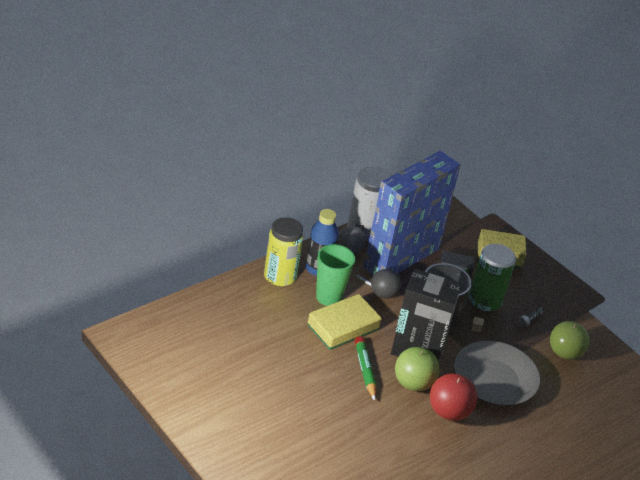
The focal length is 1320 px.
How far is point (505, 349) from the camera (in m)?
2.436
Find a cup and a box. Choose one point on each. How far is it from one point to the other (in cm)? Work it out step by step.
Cup: at (333, 273), depth: about 242.0 cm
Box: at (411, 213), depth: about 247.7 cm
Difference in the image plane: about 18.4 cm
Depth difference = 247.7 - 242.0 = 5.7 cm
Distance = sqrt(difference in the image plane^2 + depth difference^2) = sqrt(18.4^2 + 5.7^2) = 19.3 cm
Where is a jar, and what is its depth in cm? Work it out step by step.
Location: (283, 251)
Edge pixels: (279, 285), (288, 217)
Apparent size = sqrt((288 - 279)^2 + (285 - 217)^2) = 69 px
Physical size: about 13.4 cm
Depth = focal length * physical size / apparent size = 1320 * 13.4 / 69 = 256.3 cm
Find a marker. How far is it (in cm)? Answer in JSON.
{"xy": [365, 365], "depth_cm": 235.8}
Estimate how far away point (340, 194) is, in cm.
386.4
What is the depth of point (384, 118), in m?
4.180
